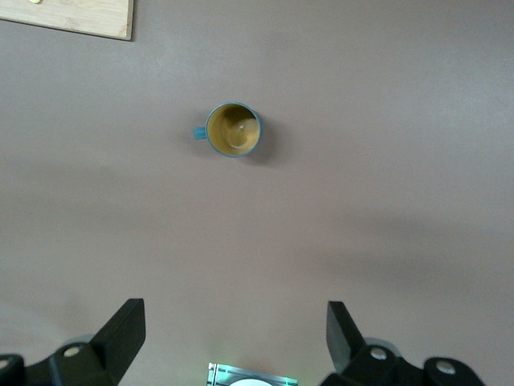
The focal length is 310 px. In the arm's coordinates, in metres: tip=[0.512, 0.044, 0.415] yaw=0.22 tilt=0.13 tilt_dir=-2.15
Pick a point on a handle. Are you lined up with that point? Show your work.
Handle: at (198, 132)
Spot straight below the gripper: (271, 180)
Offset right in the image ≈ -0.127 m
Offset up in the image ≈ 0.089 m
Image right, in the arm's axes = (cos(yaw), sin(yaw)) = (cos(0.22), sin(0.22)) = (0.976, 0.218)
Image up, in the arm's axes = (-sin(yaw), cos(yaw)) = (-0.218, 0.976)
Move = offset right × image right + offset up × image up = -0.127 × (0.976, 0.218) + 0.089 × (-0.218, 0.976) = (-0.143, 0.059) m
Goal = tip + move = (0.512, 0.044) + (-0.143, 0.059) = (0.369, 0.103) m
Length of the move = √((-0.143)² + 0.059²) = 0.155 m
Lined up (within 0.02 m)? 0.155 ≥ 0.02, so no
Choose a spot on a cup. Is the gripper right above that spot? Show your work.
Cup: at (233, 129)
Spot straight below the gripper: (271, 180)
Offset right in the image ≈ -0.068 m
Offset up in the image ≈ 0.093 m
Image right, in the arm's axes = (cos(yaw), sin(yaw)) = (cos(0.22), sin(0.22)) = (0.976, 0.218)
Image up, in the arm's axes = (-sin(yaw), cos(yaw)) = (-0.218, 0.976)
Move = offset right × image right + offset up × image up = -0.068 × (0.976, 0.218) + 0.093 × (-0.218, 0.976) = (-0.087, 0.076) m
Goal = tip + move = (0.512, 0.044) + (-0.087, 0.076) = (0.425, 0.120) m
Length of the move = √((-0.087)² + 0.076²) = 0.116 m
Lined up (within 0.02 m)? 0.116 ≥ 0.02, so no
